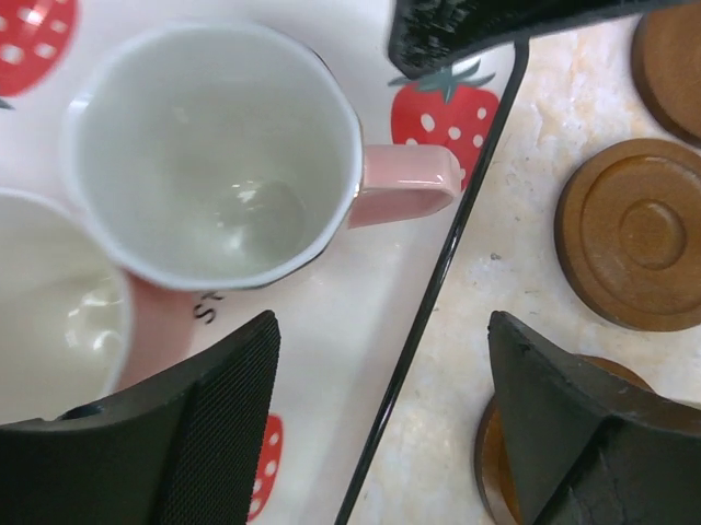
Measured from the camera, the spot at pixel 180,415 is 0.076 meters away.
The spot at pixel 532,195 is at a depth of 0.261 meters.
Measured from the camera, the spot at pixel 374,245 is 0.251 meters away.
